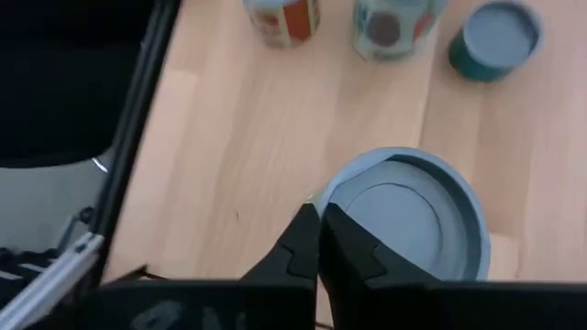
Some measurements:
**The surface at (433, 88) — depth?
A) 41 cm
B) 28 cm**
B)

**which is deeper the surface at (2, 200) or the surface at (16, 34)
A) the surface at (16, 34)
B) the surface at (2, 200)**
B)

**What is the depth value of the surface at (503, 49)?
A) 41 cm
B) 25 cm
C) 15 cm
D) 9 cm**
B)

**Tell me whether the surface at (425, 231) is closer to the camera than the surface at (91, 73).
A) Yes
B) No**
A)

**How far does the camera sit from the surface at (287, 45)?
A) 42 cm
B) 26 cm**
B)

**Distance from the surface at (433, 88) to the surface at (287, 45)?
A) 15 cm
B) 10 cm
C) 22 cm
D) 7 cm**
A)

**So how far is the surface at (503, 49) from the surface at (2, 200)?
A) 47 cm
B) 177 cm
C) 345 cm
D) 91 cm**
B)

